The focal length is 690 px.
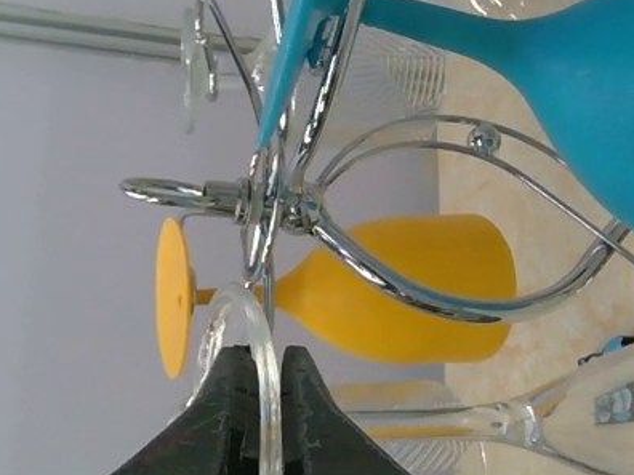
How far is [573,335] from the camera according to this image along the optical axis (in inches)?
22.42

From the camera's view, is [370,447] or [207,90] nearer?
[370,447]

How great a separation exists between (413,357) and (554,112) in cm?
20.4

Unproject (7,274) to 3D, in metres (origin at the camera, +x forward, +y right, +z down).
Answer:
(0.712, -0.326, 0.039)

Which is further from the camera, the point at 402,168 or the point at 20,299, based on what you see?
the point at 402,168

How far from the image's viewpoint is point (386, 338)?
0.340m

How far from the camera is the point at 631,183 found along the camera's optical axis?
0.536ft

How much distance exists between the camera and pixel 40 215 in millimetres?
737

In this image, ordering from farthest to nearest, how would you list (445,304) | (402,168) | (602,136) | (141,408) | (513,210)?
1. (402,168)
2. (141,408)
3. (513,210)
4. (445,304)
5. (602,136)

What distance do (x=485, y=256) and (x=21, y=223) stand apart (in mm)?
556

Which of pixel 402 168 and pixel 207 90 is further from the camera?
pixel 402 168

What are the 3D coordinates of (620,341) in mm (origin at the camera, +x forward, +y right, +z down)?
(500, 217, 75)

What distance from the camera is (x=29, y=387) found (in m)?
0.693

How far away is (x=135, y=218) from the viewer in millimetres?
767

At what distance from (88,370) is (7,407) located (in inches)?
3.44

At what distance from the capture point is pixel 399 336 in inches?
13.41

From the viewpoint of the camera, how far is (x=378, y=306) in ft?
1.101

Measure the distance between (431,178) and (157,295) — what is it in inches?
23.47

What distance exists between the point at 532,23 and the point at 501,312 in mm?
116

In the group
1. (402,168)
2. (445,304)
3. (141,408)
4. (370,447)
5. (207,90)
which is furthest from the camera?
(402,168)

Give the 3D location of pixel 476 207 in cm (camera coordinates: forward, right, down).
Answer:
(74.4, 16.8, -3.2)

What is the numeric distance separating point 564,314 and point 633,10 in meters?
0.459

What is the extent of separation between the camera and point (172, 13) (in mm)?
777
